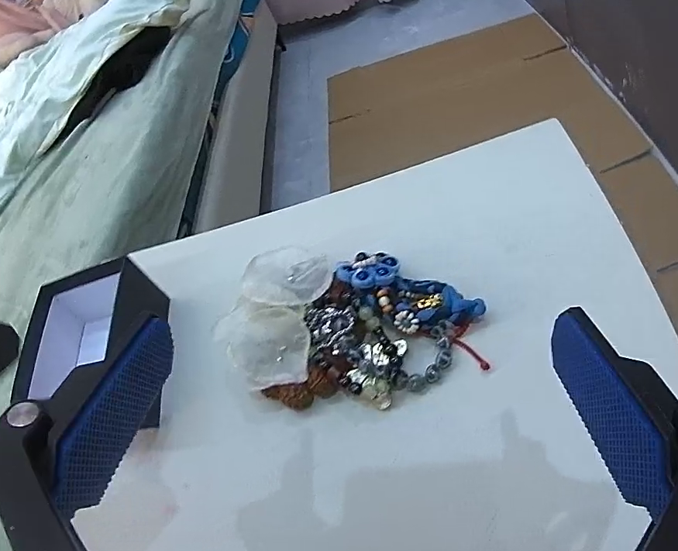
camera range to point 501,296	27 cm
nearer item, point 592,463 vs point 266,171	Point 592,463
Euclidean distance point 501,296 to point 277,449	16 cm
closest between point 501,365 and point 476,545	Point 476,545
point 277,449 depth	27 cm
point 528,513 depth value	20 cm
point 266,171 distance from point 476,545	113 cm
